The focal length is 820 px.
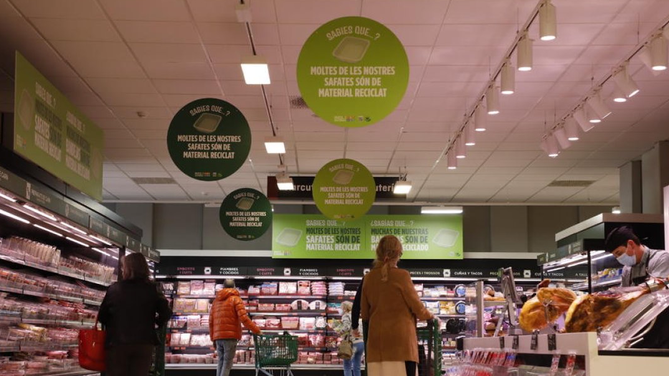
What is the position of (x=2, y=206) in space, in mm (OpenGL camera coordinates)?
(-3017, -167, -7433)

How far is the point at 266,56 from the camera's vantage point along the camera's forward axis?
828cm

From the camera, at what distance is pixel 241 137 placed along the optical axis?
8.14 metres

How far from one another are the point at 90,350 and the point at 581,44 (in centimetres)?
526

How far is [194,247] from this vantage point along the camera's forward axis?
1638 centimetres

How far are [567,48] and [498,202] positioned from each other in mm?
8766

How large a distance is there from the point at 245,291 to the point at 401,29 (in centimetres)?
907

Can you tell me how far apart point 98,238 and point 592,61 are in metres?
6.07

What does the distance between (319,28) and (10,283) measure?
418 centimetres

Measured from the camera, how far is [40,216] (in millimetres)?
8164

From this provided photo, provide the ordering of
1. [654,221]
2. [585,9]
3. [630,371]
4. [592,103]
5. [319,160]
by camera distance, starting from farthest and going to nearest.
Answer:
[319,160] > [654,221] > [592,103] > [585,9] > [630,371]

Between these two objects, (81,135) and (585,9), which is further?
(81,135)

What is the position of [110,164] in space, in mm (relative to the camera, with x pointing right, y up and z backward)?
(-3622, 378, -13254)

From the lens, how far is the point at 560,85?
9.09 m

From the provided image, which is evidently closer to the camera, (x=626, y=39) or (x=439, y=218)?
(x=626, y=39)

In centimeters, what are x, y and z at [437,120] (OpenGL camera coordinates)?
(133, 87, -1060)

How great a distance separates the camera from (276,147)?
34.7 feet

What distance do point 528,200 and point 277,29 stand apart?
10000 mm

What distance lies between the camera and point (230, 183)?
48.4 ft

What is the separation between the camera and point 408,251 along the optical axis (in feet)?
51.1

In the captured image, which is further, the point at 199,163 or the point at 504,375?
the point at 199,163

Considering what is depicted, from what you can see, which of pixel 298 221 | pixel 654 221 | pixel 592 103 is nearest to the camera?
pixel 592 103

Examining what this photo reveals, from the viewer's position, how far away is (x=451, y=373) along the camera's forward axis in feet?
19.9
